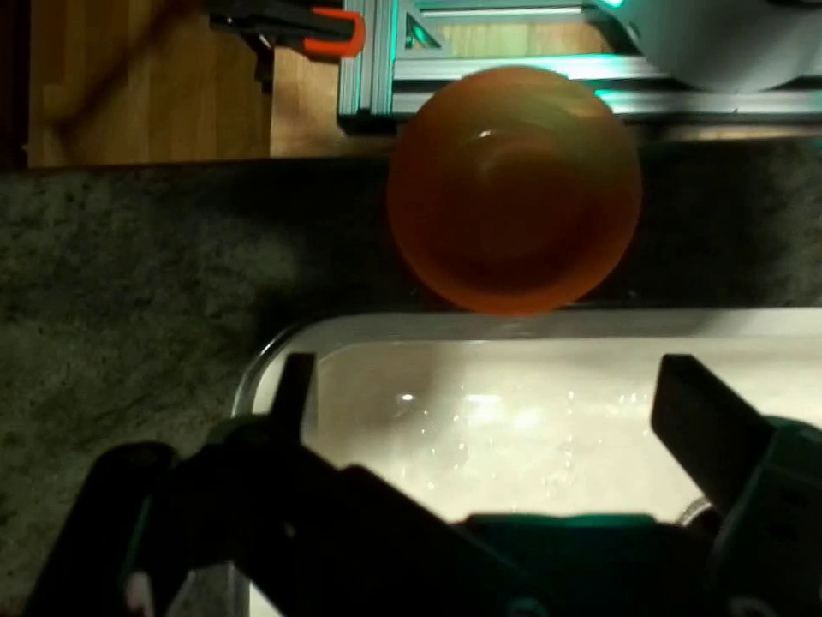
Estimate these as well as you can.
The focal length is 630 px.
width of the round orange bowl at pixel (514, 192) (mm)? 119 millimeters
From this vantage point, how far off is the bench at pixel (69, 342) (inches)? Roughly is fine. 15 inches
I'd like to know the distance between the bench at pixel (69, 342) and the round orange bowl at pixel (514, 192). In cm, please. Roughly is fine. 28 centimeters
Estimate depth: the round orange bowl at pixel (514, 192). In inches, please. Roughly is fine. 13 inches
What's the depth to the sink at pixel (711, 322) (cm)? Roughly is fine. 34 centimeters
